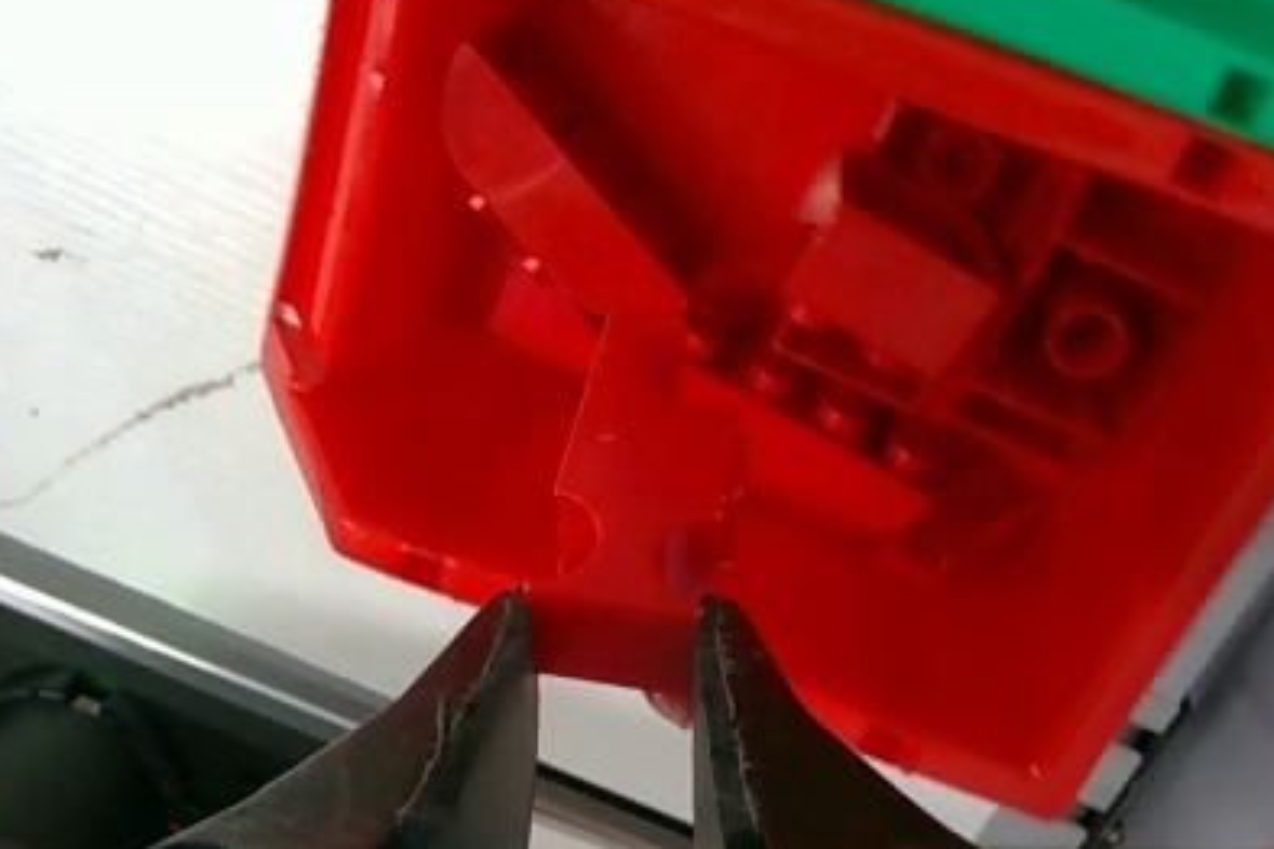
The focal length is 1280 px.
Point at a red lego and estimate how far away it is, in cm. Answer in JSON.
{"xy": [711, 277], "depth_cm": 26.0}
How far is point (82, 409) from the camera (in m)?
0.33
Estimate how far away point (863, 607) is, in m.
0.25
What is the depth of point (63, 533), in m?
0.35
